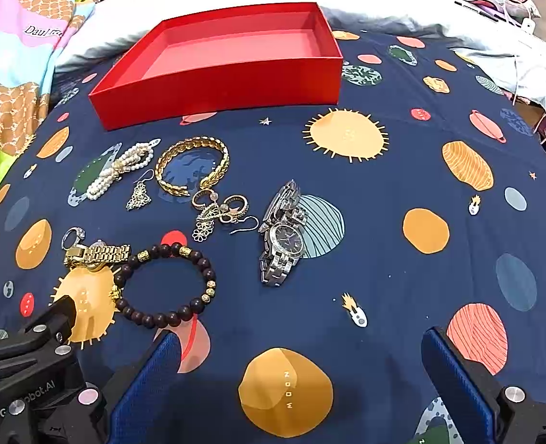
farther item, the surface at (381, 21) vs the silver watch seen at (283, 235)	The surface at (381, 21).
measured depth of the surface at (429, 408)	11.6 centimeters.
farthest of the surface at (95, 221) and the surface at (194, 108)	The surface at (194, 108).
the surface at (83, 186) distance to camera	23.0 centimeters.
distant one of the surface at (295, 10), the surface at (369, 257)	The surface at (295, 10).
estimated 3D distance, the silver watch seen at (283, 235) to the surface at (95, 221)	15.1 centimeters.
